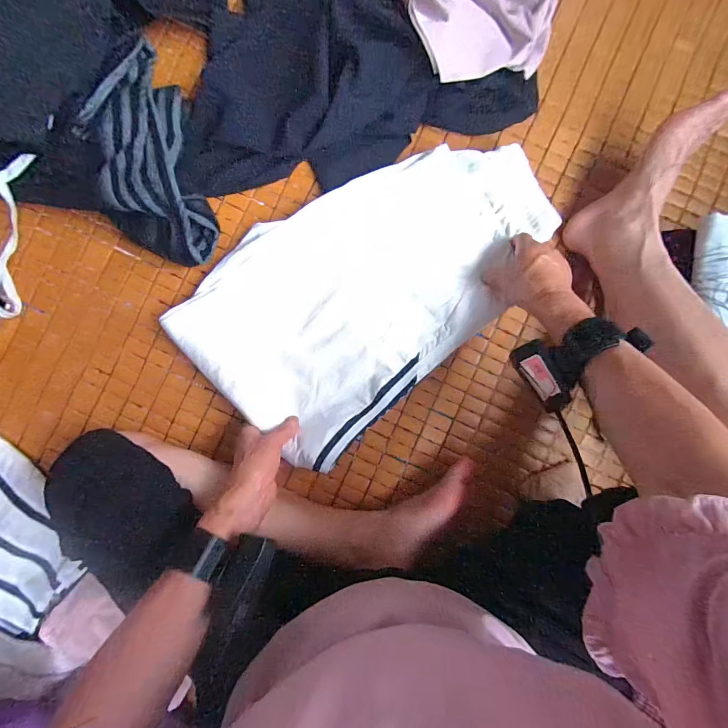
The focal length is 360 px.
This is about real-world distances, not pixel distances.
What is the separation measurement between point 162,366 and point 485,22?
59.3 centimetres

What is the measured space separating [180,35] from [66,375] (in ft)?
1.63

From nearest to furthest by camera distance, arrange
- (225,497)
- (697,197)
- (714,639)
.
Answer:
(714,639), (225,497), (697,197)

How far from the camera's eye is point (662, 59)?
526 millimetres

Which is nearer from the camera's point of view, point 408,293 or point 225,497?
point 225,497

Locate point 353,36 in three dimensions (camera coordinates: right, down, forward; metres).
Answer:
(-0.013, -0.406, 0.446)

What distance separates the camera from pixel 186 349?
0.45m

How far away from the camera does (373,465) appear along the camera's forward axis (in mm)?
496

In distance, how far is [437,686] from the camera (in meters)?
0.22

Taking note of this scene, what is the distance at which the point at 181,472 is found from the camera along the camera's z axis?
40.5cm

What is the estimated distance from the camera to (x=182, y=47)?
19.74 inches

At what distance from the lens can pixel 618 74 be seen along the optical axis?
525 mm

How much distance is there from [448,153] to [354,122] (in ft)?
0.43

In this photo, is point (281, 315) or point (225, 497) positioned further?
point (281, 315)

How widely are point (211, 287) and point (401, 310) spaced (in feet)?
0.81

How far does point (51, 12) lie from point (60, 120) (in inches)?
6.21

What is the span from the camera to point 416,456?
0.49 m

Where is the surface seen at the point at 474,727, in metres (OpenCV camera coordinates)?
(0.059, 0.193, 0.191)

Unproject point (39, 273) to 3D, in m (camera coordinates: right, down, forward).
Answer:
(-0.445, -0.125, 0.494)

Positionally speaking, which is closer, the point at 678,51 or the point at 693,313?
the point at 693,313

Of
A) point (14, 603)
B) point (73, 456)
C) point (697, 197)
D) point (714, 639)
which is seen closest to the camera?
point (714, 639)

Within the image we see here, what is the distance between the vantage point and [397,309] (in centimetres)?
47.4

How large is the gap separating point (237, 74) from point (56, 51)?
0.693 ft
